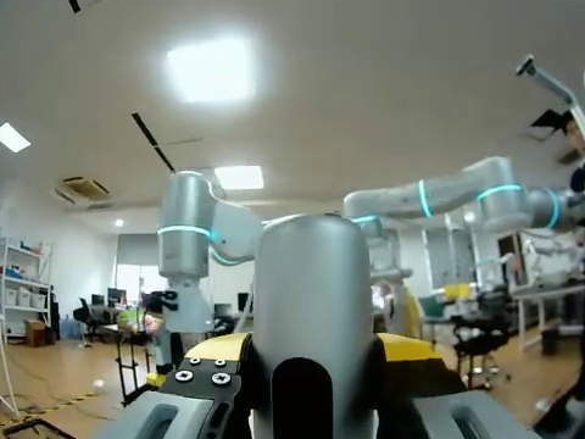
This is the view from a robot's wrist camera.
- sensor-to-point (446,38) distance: 1.33 meters
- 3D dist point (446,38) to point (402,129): 1.25 meters
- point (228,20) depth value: 1.31 meters
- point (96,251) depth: 4.85 meters
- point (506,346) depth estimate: 2.18 meters
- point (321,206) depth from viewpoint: 4.38 meters
